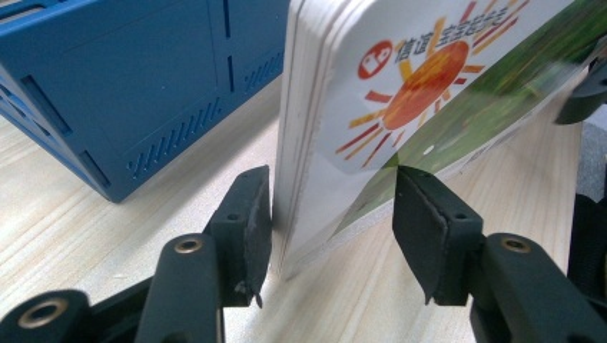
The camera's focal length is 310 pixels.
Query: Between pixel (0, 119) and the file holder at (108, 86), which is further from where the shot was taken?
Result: pixel (0, 119)
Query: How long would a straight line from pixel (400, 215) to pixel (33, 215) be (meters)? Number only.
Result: 0.165
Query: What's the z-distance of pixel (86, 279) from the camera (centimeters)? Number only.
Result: 13.3
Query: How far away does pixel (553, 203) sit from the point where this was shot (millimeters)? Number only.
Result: 188
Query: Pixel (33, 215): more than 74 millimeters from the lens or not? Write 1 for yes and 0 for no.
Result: 1
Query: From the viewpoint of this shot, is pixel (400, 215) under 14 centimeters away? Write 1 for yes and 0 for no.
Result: 1
